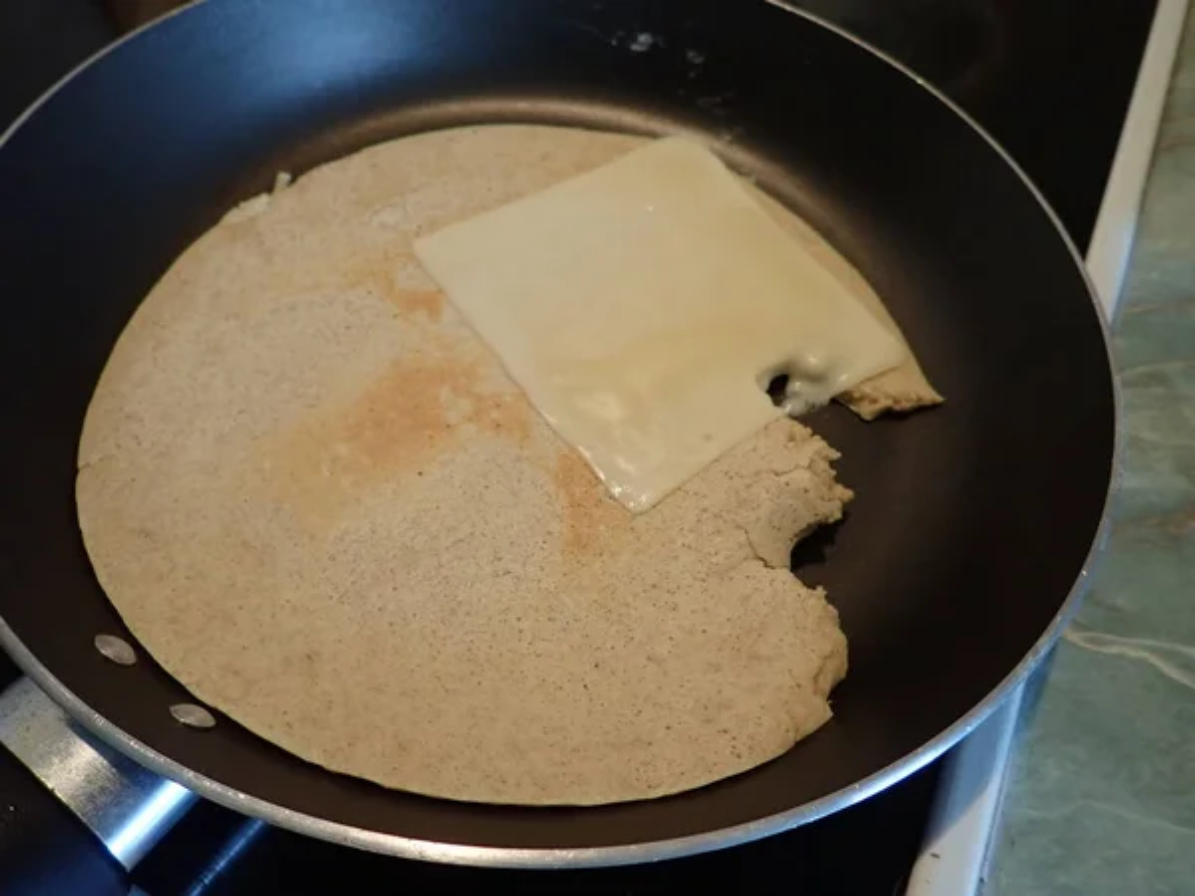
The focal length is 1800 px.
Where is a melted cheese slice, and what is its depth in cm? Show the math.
Location: (654, 313)
Opposite edges: (415, 245), (893, 365)
Apparent size = sqrt((893 - 415)^2 + (365 - 245)^2) = 493 px
Physical size: about 12.8 cm
Distance = focal length * physical size / apparent size = 1800 * 12.8 / 493 = 46.7 cm
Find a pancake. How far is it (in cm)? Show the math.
Location: (437, 514)
Opposite edges: (138, 317), (789, 747)
Apparent size = sqrt((789 - 138)^2 + (747 - 317)^2) = 780 px
Physical size: about 18.8 cm
Distance = focal length * physical size / apparent size = 1800 * 18.8 / 780 = 43.4 cm
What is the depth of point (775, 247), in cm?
48.0
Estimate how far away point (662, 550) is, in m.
0.435
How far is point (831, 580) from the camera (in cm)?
44.3
